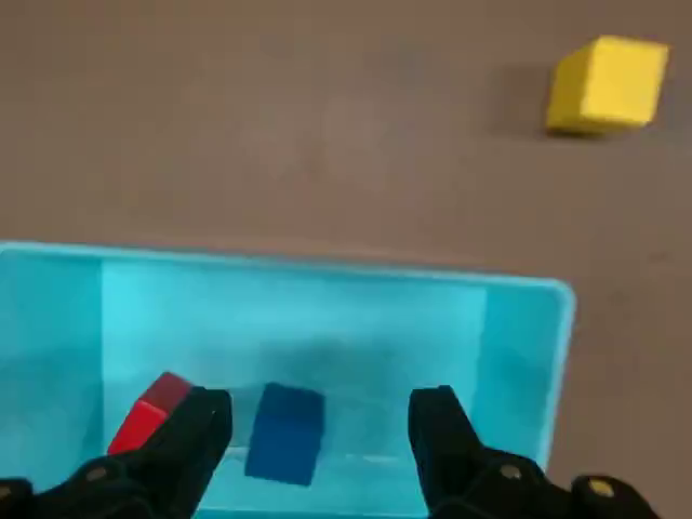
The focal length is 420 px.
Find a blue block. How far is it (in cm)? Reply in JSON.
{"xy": [284, 431], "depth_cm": 28.5}
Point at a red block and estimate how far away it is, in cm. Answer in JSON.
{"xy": [149, 414], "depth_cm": 27.7}
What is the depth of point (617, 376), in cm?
35.2
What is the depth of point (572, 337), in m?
0.344
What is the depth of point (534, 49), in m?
0.309
